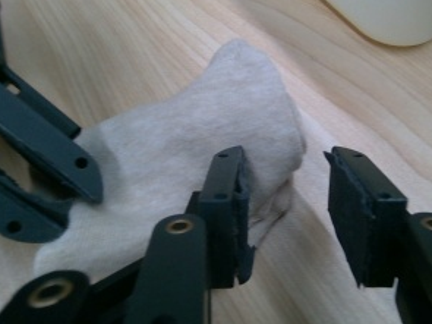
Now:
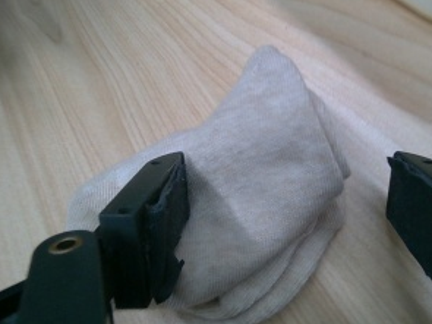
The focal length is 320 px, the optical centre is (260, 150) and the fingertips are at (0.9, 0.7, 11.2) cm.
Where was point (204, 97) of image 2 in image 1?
[159, 76]
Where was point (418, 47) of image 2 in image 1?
[355, 58]
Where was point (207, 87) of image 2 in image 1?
[162, 67]
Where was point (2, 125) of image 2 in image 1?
out of view
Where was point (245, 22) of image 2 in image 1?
[204, 13]
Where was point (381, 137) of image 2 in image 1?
[321, 129]
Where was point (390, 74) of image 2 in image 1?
[331, 77]
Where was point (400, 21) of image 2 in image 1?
[343, 34]
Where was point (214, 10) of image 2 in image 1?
out of view
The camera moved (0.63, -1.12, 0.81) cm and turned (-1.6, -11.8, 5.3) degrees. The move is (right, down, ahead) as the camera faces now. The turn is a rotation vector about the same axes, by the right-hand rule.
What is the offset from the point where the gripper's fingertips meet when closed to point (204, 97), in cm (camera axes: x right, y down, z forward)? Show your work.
Match in image 1: (159, 76)
Lens distortion: small
Without the rotation = (159, 76) rotated by (1.6, 11.8, -5.3) degrees = (221, 76)
Disparity in y = 76 - 97 = -21 px
Pixels from centre = 76 - 150 = -74 px
Depth = (focal length * move down - pixels from centre * move ahead) / disparity = (320 * (-1.12) - (-74) * 0.81) / (-21) = (-358.4 - (-59.94)) / (-21) = -298.46 / (-21) = 14.2 cm
Right of the camera = (x - centre x) * depth / focal length = (204 - 260) * 14.2 / 320 = -2.5 cm
Down from the camera = (y - centre y) * depth / focal length = (97 - 150) * 14.2 / 320 = -2.4 cm
From the fingertips = (right, down, depth) - fingertips = (-2.5, -2.4, 14.2) - (0.9, 0.7, 11.2) = (-3.4, -3.1, 3.0) cm
Between the fingers? no
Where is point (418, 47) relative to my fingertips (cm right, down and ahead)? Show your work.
Match in image 1: (355, 58)
Lens distortion: small
Without the rotation = (355, 58) rotated by (1.6, 11.8, -5.3) degrees = (423, 27)
Disparity in y = 27 - 47 = -20 px
Pixels from centre = 27 - 150 = -123 px
Depth = (focal length * move down - pixels from centre * move ahead) / disparity = (320 * (-1.12) - (-123) * 0.81) / (-20) = (-358.4 - (-99.63)) / (-20) = -258.77 / (-20) = 12.9 cm
Right of the camera = (x - centre x) * depth / focal length = (418 - 260) * 12.9 / 320 = 6.4 cm
Down from the camera = (y - centre y) * depth / focal length = (47 - 150) * 12.9 / 320 = -4.2 cm
From the fingertips = (right, down, depth) - fingertips = (6.4, -4.2, 12.9) - (0.9, 0.7, 11.2) = (5.5, -4.9, 1.7) cm
Between the fingers? no
